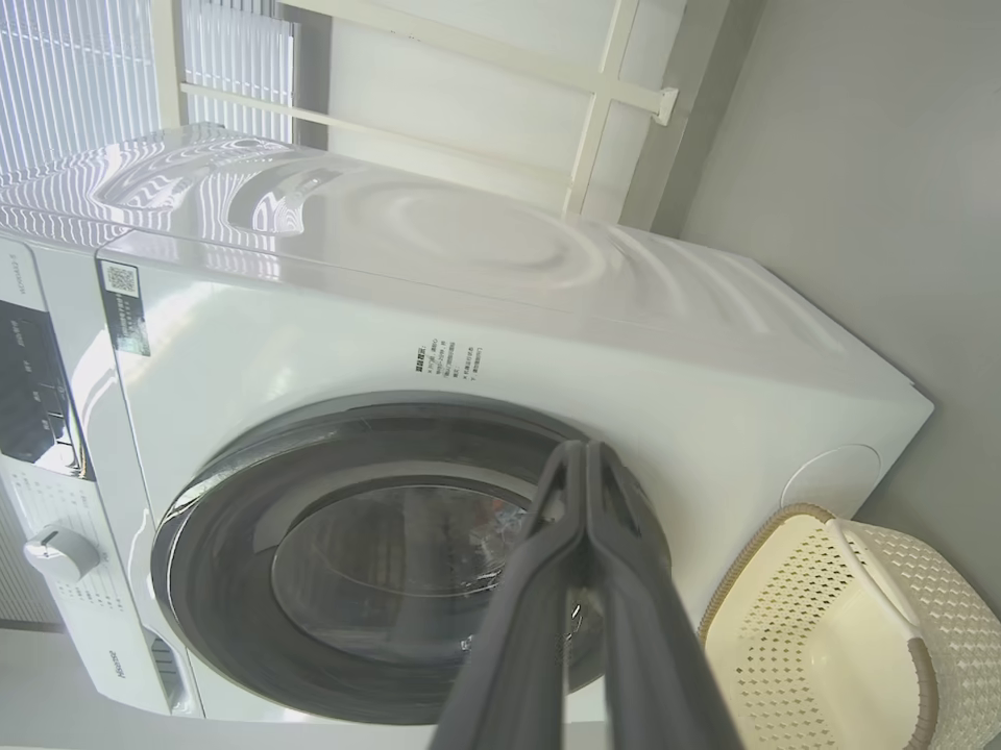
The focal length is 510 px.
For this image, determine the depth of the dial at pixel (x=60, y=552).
about 42.7 centimeters
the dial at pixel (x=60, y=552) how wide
about 5.3 centimeters
